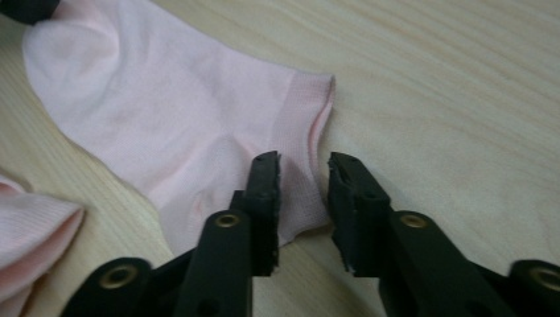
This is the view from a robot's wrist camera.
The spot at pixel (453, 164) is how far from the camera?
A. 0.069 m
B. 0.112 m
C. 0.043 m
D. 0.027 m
B
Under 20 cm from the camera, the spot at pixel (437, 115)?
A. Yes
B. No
A
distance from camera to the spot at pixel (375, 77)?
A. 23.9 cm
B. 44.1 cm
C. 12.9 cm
C
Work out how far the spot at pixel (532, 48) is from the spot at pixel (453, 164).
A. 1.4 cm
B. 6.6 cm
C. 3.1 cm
B
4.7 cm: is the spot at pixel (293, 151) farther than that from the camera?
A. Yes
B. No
A
